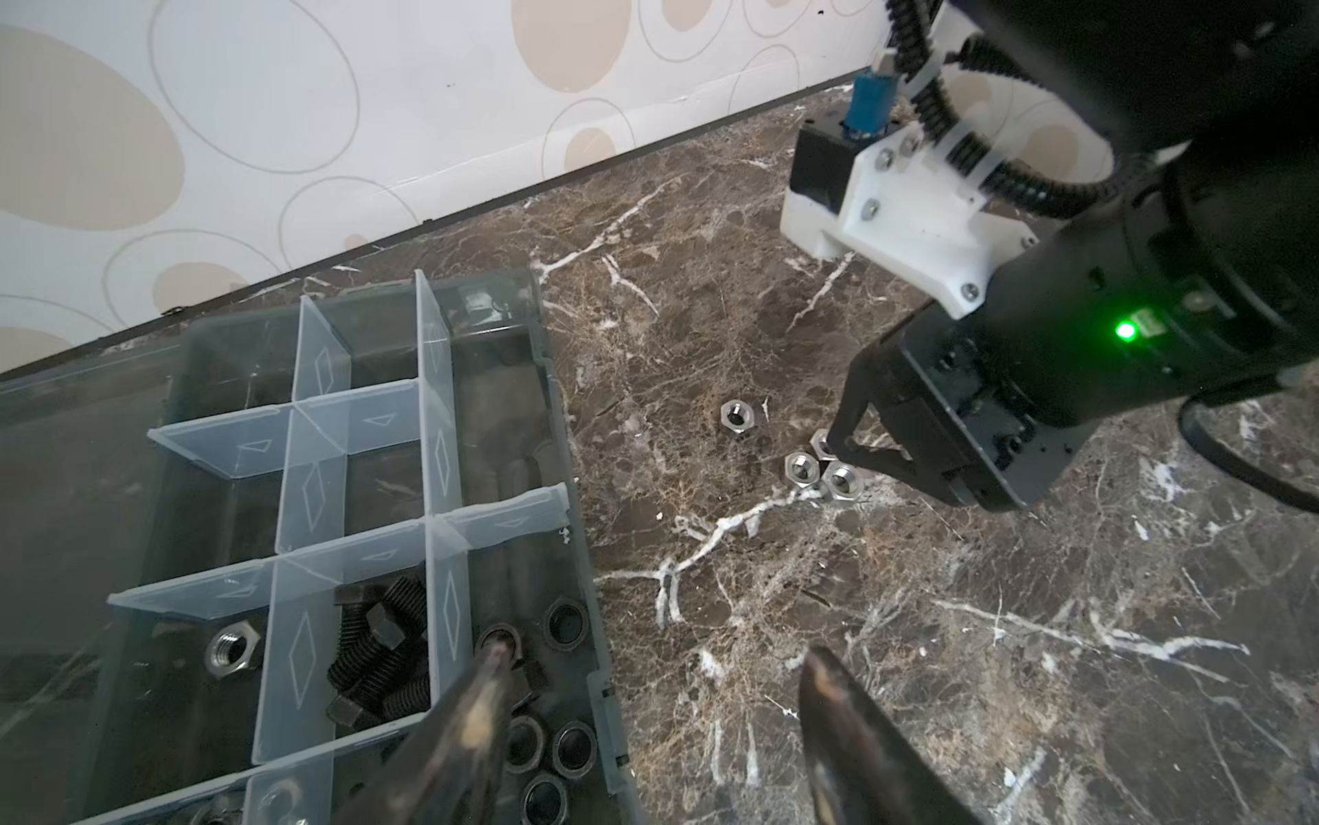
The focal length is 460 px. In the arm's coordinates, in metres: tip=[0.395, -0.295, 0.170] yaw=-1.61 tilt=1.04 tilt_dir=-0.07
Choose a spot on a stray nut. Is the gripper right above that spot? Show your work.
Stray nut: pixel (799, 465)
Spot straight below the gripper: (638, 701)
Offset right in the picture: about 0.099 m
Offset up in the picture: about 0.120 m
Picture right, in the arm's axes = (cos(yaw), sin(yaw)) = (cos(-1.61), sin(-1.61)) = (-0.039, -0.999)
Picture up, in the arm's axes = (-sin(yaw), cos(yaw)) = (0.999, -0.039)
Move = offset right * picture right + offset up * picture up = 0.099 * (-0.039, -0.999) + 0.120 * (0.999, -0.039) = (0.116, -0.104) m
Target = tip + move = (0.395, -0.295) + (0.116, -0.104) = (0.511, -0.399) m
Length of the move = sqrt(0.116^2 + (-0.104)^2) = 0.156 m
Lined up (within 0.02 m)? 0.156 >= 0.02, so no
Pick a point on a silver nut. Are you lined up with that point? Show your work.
Silver nut: pixel (735, 414)
Spot straight below the gripper: (638, 701)
Offset right in the picture: about 0.062 m
Offset up in the picture: about 0.154 m
Picture right, in the arm's axes = (cos(yaw), sin(yaw)) = (cos(-1.61), sin(-1.61)) = (-0.039, -0.999)
Picture up, in the arm's axes = (-sin(yaw), cos(yaw)) = (0.999, -0.039)
Move = offset right * picture right + offset up * picture up = 0.062 * (-0.039, -0.999) + 0.154 * (0.999, -0.039) = (0.151, -0.068) m
Target = tip + move = (0.395, -0.295) + (0.151, -0.068) = (0.546, -0.363) m
Length of the move = sqrt(0.151^2 + (-0.068)^2) = 0.166 m
Lined up (within 0.02 m)? 0.166 >= 0.02, so no
